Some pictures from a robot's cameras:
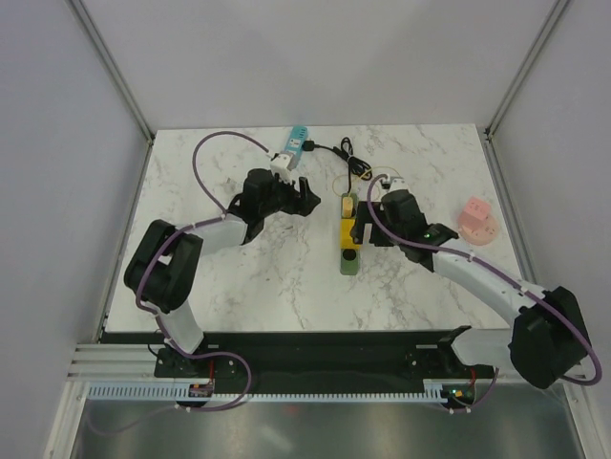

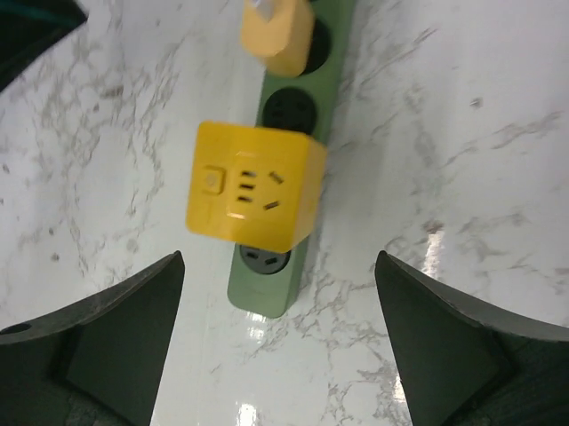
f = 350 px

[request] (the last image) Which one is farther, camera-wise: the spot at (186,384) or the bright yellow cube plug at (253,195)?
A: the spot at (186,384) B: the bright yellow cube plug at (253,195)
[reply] A: the spot at (186,384)
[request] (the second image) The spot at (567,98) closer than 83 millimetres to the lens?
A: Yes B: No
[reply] B: No
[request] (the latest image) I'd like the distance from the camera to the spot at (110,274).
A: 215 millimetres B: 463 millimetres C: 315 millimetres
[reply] C: 315 millimetres
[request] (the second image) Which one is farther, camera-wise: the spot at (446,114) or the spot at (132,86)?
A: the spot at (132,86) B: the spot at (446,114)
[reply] A: the spot at (132,86)
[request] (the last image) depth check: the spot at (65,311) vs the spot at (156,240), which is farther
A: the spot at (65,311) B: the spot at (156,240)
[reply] B: the spot at (156,240)
